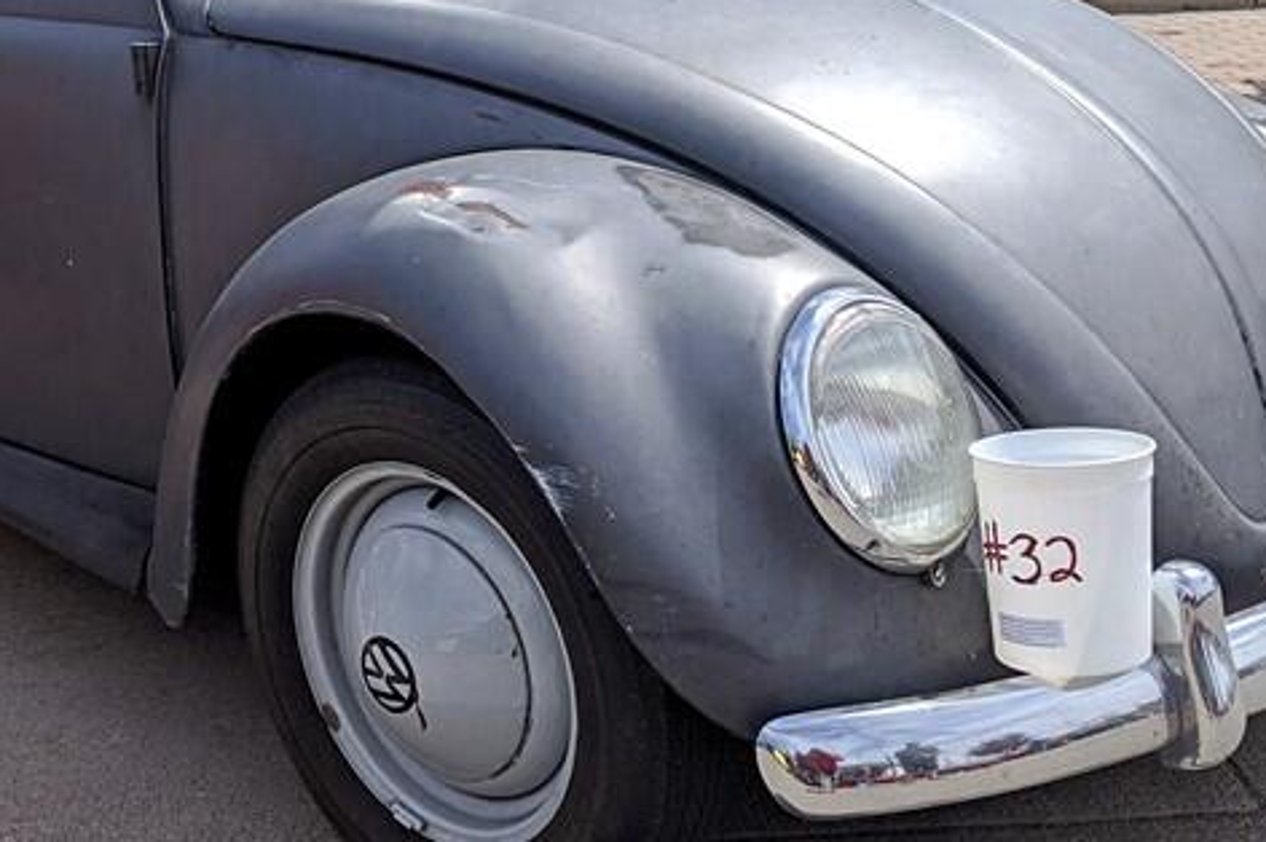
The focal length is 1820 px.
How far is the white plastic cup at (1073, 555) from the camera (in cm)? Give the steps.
Edge pixels: (1062, 428), (1062, 685)
True size ≈ 27.8 cm
Size in the image = 685 - 428 = 257 px
Distance = focal length * true size / size in the image = 1820 * 27.8 / 257 = 196.9 cm
